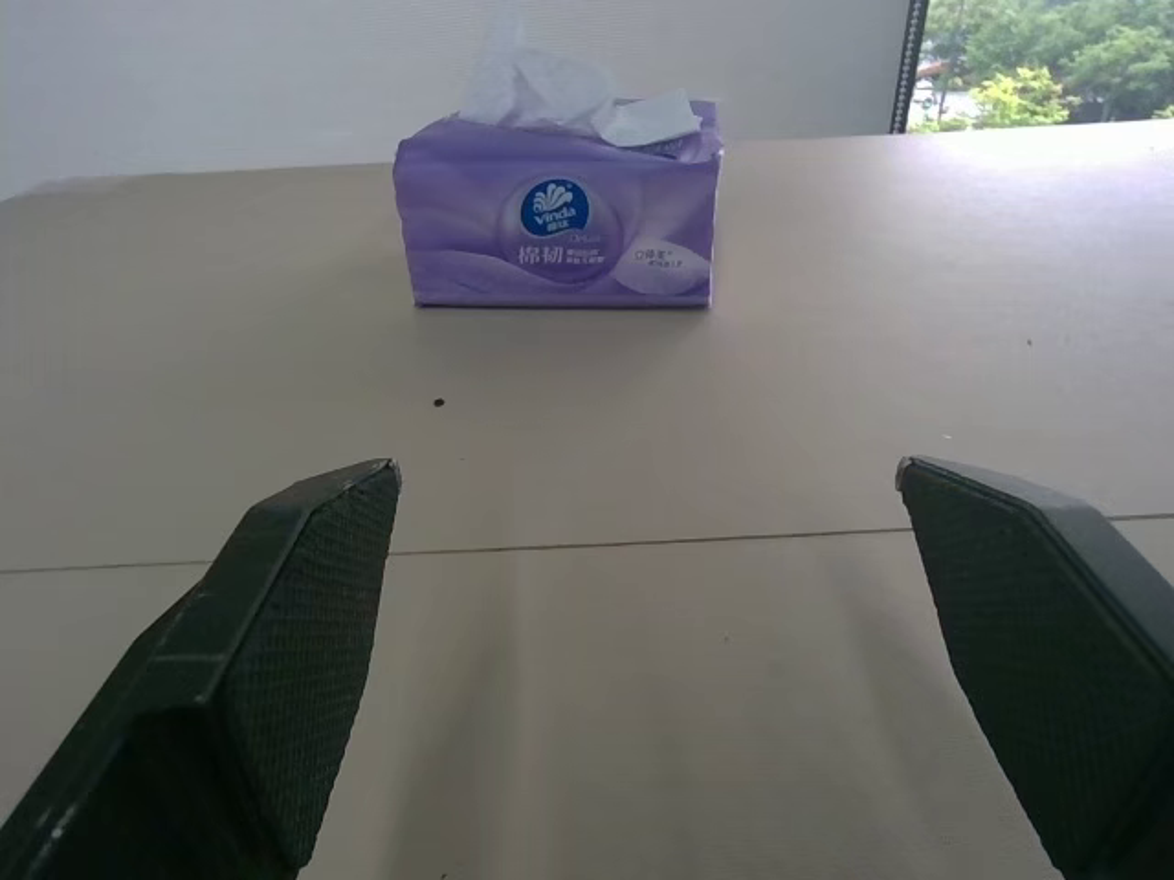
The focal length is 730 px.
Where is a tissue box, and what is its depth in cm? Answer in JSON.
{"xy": [556, 217], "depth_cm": 26.1}
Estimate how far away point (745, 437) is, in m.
0.210
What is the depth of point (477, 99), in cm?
27.7
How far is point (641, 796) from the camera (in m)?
0.120
